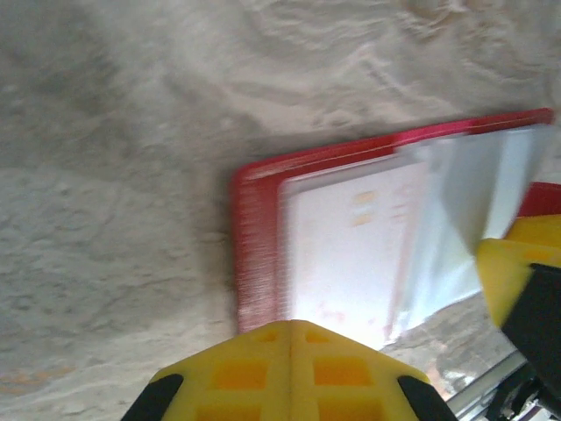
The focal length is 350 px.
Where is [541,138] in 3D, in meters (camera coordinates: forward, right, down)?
(0.164, 0.123, -0.035)

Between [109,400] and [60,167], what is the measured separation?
6.9 centimetres

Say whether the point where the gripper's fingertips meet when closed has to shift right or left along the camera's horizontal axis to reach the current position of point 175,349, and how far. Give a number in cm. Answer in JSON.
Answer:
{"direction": "left", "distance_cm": 3.4}

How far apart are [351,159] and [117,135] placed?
2.53 inches

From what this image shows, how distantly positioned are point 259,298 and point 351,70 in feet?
0.24

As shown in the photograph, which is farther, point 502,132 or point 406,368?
point 502,132

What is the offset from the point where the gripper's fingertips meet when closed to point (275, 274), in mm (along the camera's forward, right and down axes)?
(12, -4, -16)

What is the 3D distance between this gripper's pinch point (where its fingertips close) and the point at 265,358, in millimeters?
25

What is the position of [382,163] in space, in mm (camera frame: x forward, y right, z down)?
(111, 32, -15)

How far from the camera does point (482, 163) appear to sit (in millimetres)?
144

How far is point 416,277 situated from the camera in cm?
15.1

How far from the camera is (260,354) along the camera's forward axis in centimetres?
7.0

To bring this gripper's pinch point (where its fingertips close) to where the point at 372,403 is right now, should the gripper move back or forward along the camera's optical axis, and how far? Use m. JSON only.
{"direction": "back", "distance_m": 0.036}

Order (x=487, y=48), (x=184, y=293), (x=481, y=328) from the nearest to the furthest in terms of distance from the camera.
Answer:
(x=184, y=293) < (x=487, y=48) < (x=481, y=328)

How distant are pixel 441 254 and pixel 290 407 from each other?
12.3cm

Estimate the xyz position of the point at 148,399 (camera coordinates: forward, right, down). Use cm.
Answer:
(5.5, -2.2, 3.1)

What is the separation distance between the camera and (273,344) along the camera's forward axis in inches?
2.97

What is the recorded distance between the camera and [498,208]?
0.17 metres

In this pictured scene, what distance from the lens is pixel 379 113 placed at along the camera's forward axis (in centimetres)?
10.8

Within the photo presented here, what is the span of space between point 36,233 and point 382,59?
0.10 metres

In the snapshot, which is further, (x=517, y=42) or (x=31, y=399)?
(x=517, y=42)

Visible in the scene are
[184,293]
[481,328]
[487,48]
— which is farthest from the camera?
[481,328]

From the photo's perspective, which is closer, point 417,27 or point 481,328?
point 417,27

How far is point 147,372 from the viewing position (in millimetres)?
100

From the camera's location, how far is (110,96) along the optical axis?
6.8cm

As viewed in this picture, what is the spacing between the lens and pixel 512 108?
5.86 inches

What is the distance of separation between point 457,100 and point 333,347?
10.3 cm
